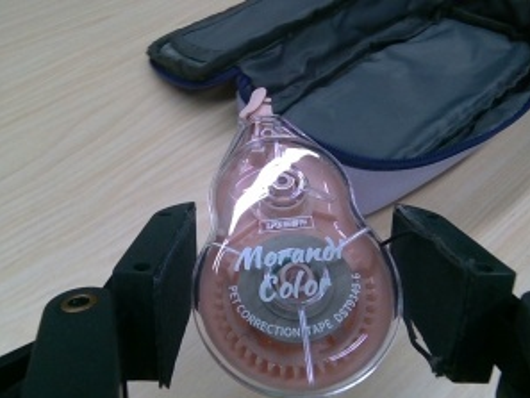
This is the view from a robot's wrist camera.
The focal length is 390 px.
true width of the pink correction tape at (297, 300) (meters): 0.042
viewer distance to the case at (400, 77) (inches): 10.3
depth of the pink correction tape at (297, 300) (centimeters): 7.8
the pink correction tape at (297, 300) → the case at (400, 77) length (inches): 9.1
